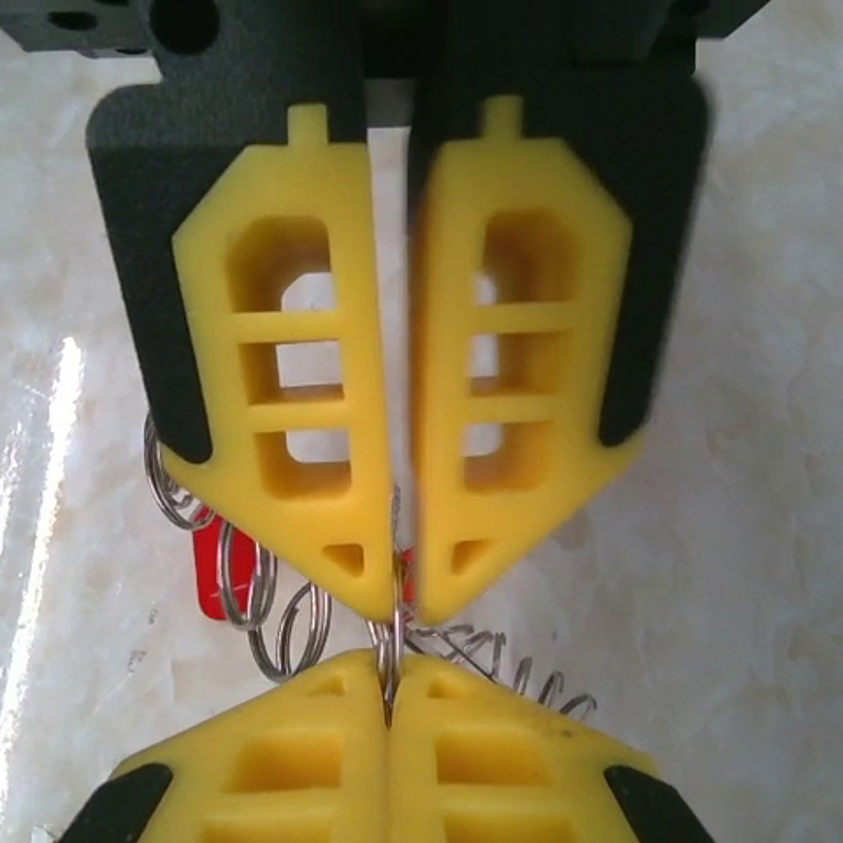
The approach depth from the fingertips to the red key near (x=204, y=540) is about 6 inches.
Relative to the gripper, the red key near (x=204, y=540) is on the left.
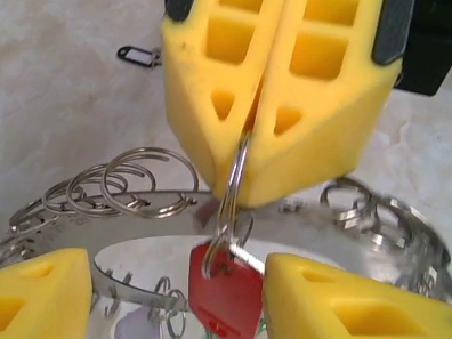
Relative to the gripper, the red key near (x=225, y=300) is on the right.
